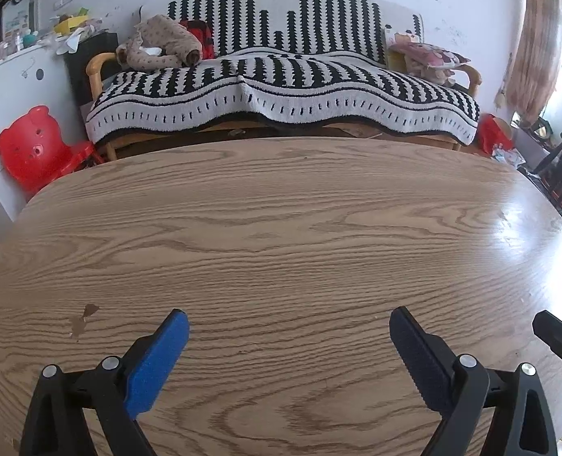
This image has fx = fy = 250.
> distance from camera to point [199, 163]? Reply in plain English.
Looking through the camera, point [199, 163] is about 0.331 meters away.
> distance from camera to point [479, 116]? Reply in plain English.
Looking through the camera, point [479, 116] is about 0.805 meters away.
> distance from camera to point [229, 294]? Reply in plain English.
Looking through the camera, point [229, 294] is about 0.195 meters away.
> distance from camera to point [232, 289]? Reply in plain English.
Looking through the camera, point [232, 289] is about 0.199 meters away.
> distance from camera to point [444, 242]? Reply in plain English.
Looking through the camera, point [444, 242] is about 0.240 meters away.
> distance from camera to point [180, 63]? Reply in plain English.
Looking through the camera, point [180, 63] is about 0.758 meters away.
